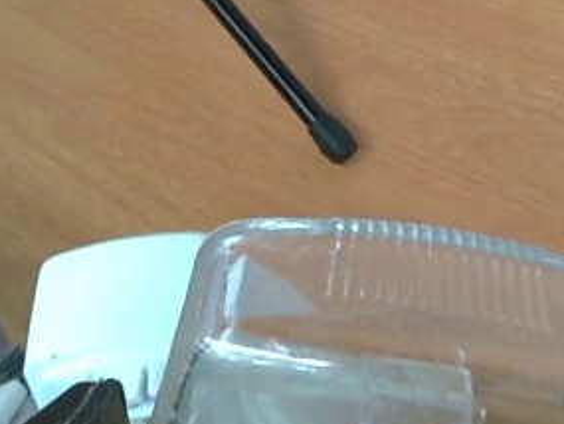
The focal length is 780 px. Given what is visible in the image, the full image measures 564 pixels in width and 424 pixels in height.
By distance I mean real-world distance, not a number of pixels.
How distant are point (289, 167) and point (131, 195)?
89mm

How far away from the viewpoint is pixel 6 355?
0.740 feet

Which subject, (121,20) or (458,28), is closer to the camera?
(458,28)

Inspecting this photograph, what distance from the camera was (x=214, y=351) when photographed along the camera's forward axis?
68 millimetres

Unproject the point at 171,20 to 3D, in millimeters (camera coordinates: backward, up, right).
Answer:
(-512, 126, -73)

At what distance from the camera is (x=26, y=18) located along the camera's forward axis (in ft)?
1.796

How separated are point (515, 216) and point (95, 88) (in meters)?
0.270

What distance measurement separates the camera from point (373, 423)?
0.065 metres

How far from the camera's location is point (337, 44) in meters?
0.466

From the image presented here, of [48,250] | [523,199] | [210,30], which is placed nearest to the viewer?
[523,199]

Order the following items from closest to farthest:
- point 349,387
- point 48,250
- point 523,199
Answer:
point 349,387 → point 523,199 → point 48,250

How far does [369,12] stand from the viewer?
475mm

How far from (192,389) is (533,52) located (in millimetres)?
402

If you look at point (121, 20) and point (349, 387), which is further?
point (121, 20)

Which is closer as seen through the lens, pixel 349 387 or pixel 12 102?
pixel 349 387

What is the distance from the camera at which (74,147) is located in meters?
0.464

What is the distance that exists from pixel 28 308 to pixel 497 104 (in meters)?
0.265

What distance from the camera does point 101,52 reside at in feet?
1.668

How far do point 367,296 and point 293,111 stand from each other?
350 mm

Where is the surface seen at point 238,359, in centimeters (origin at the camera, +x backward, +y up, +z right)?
(-6.7, -1.2, -0.4)

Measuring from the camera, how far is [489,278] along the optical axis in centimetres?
7.0

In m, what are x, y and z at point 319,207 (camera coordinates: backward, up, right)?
(-0.400, 0.003, 0.020)

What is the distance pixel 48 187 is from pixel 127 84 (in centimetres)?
8.2
